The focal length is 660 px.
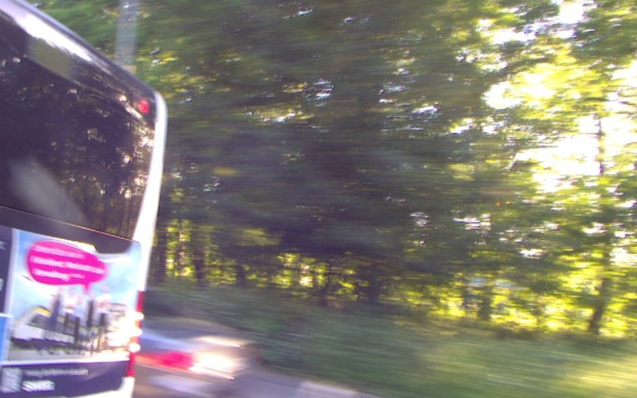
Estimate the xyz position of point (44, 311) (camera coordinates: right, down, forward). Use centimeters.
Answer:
(-122, 48, 276)

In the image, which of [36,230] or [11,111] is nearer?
[11,111]

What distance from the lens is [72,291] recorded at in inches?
116

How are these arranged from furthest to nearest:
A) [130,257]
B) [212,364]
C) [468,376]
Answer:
[468,376] → [212,364] → [130,257]

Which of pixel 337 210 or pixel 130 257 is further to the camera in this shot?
pixel 337 210

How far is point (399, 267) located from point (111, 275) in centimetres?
761

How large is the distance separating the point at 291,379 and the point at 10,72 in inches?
313

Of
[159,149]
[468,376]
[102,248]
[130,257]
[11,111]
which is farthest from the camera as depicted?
[468,376]

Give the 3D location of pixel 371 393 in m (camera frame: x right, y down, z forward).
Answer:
(0.75, 2.68, 9.46)

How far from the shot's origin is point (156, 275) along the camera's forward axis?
3654 millimetres

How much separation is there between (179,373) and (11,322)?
159 centimetres

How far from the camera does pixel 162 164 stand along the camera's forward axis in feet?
11.9

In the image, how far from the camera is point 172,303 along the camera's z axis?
12.6ft

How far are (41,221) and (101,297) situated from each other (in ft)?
1.91

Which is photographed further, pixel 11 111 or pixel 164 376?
pixel 164 376

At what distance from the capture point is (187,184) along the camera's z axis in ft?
12.8

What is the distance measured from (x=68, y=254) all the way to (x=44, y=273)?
0.19m

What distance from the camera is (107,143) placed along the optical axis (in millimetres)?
3152

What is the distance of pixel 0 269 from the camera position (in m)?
2.51

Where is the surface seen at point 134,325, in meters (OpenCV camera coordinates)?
(-1.01, 0.66, 3.47)

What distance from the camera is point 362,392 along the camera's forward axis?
31.2 ft

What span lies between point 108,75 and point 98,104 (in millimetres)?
141

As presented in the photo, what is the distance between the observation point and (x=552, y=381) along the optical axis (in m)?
9.59
